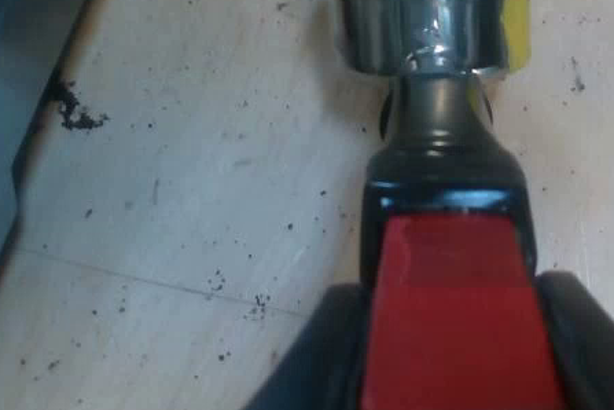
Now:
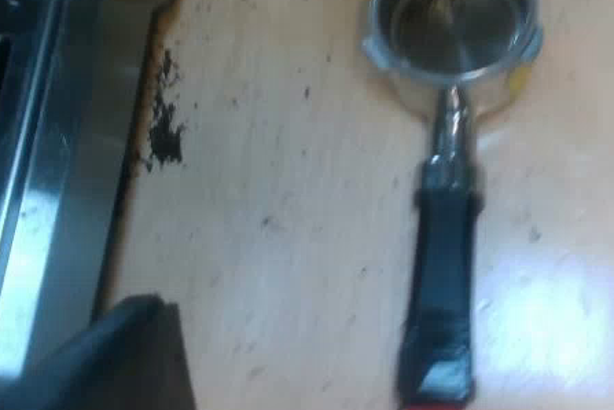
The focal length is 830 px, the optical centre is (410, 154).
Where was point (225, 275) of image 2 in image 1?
[222, 55]
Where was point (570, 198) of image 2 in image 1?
out of view
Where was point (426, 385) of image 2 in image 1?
[452, 196]
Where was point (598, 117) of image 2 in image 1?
out of view
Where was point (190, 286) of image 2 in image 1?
[178, 58]
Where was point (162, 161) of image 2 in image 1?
out of view
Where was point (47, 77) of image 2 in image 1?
out of view
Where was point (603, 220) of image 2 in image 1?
out of view
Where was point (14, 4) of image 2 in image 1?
out of view
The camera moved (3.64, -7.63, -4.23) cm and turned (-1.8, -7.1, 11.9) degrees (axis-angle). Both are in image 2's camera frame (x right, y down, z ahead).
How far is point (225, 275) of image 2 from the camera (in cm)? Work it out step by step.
Match in image 1: (222, 55)
Lens distortion: small
With the camera's turn undone = (222, 55) rotated by (1.8, 7.1, -11.9) degrees = (308, 61)
Disparity in y = 61 - 275 = -214 px
Pixels from centre = 61 - 154 = -93 px
Depth = (focal length × move down - pixels from centre × move ahead) / disparity = (830 × (-7.63) - (-93) × (-4.23)) / (-214) = (-6332.9 - 393.39) / (-214) = -6726.29 / (-214) = 31.4 cm
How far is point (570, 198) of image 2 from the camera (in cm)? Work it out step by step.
Match in image 1: out of view, so can't triangulate
Depth by eye ≈ 31.4 cm
